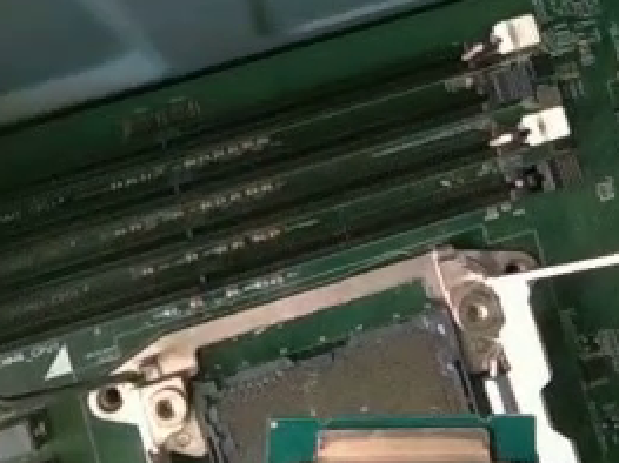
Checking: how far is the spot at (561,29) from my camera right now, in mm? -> 209mm
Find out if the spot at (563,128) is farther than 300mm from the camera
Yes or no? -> no
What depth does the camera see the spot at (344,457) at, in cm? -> 15.2cm
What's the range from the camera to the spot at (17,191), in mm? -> 209mm
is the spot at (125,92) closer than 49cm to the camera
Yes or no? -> yes
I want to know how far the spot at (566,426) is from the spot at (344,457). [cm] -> 7.8cm
